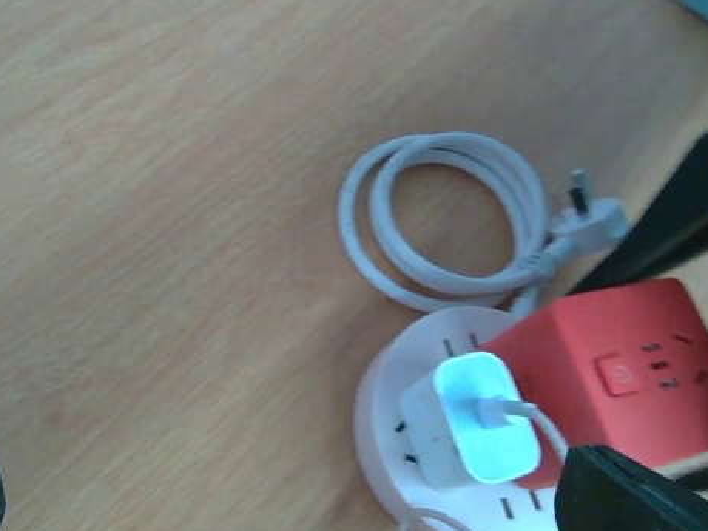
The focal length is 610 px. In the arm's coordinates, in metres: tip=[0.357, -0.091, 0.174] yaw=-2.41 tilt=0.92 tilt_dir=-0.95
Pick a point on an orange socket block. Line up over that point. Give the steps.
Orange socket block: pixel (625, 368)
Going straight down, the gripper lands at: (222, 528)
Error right in the image ~ 0.125 m
Error up in the image ~ 0.046 m
Image right, in the arm's axes = (cos(yaw), sin(yaw)) = (cos(-2.41), sin(-2.41)) = (-0.744, -0.668)
Image up, in the arm's axes = (-sin(yaw), cos(yaw)) = (0.668, -0.744)
Move = error right * image right + error up * image up = 0.125 * (-0.744, -0.668) + 0.046 * (0.668, -0.744) = (-0.062, -0.118) m
Target = tip + move = (0.357, -0.091) + (-0.062, -0.118) = (0.295, -0.209) m
Length of the move = sqrt((-0.062)**2 + (-0.118)**2) = 0.133 m
Lined up already (within 0.02 m)? 0.133 >= 0.02, so no
